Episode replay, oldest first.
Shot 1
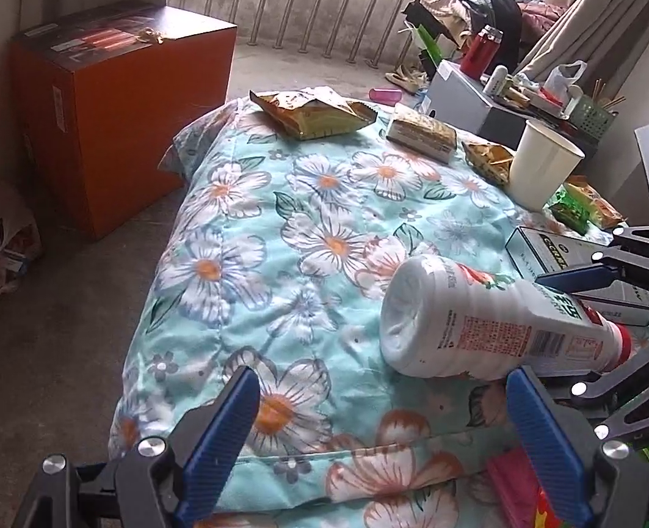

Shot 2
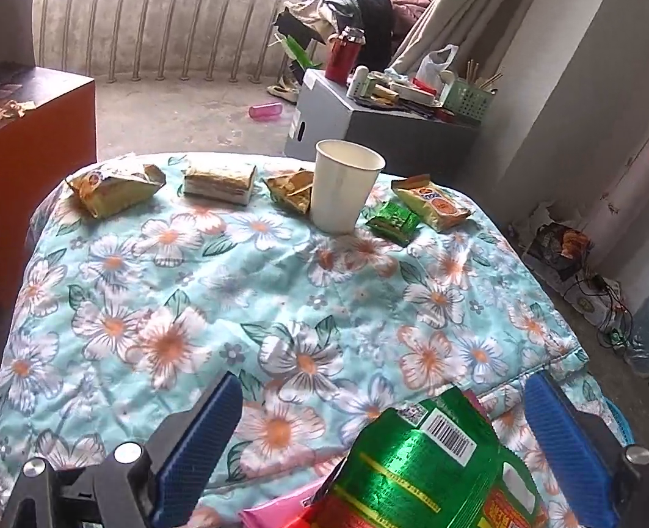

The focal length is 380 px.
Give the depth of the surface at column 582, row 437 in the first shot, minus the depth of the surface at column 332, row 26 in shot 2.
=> -1263 mm
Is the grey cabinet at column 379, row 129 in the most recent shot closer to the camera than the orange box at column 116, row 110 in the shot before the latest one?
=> No
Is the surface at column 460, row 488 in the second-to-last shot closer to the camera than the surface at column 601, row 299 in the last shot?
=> Yes
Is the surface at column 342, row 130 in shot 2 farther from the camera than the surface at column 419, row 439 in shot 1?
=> Yes
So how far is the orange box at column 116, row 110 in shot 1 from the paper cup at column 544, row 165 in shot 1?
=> 718 mm
